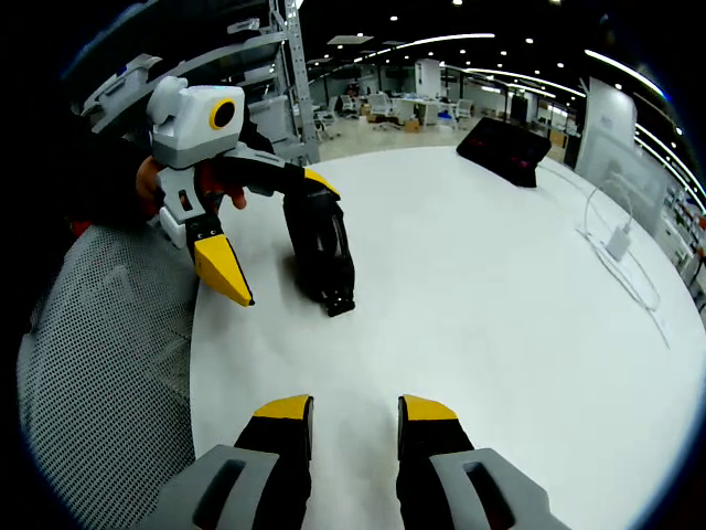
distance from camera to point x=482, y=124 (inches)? About 18.0 in
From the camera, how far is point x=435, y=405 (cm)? About 8.9 cm
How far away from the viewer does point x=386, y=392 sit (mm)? About 147 mm
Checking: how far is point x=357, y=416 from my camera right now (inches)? About 5.4 in
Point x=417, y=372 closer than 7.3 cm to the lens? Nope
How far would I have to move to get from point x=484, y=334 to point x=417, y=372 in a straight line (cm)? About 6.6 cm
